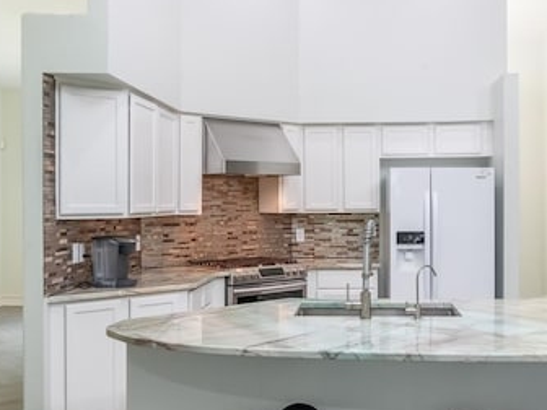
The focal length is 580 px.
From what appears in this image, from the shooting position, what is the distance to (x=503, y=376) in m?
2.33

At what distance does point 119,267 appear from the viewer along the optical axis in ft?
13.0

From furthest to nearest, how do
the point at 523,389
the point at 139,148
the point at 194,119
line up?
the point at 194,119 → the point at 139,148 → the point at 523,389

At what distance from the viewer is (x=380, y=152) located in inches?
210

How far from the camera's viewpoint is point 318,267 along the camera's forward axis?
5111mm

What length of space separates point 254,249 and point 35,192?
2408mm

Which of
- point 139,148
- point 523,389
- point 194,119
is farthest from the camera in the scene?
point 194,119

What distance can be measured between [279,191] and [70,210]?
7.09 feet

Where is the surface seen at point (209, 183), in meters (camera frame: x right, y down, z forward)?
(-0.57, -0.21, 5.37)

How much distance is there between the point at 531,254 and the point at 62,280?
6.21 metres

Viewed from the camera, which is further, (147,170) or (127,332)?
(147,170)

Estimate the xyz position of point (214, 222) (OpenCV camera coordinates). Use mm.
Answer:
(-524, 150, 5389)

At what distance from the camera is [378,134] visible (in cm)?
534

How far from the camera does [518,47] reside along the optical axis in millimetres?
7763

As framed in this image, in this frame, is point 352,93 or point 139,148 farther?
point 352,93

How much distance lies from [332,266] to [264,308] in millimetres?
2328

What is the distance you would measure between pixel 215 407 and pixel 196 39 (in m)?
3.15

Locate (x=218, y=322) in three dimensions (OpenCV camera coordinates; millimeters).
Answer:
(-225, 502, 2550)

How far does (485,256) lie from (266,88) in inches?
95.2

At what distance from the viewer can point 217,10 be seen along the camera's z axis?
4.87 m

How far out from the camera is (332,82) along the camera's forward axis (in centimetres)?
539

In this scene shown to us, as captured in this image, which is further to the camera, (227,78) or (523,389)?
(227,78)

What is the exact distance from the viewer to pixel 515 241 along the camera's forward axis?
15.5 feet
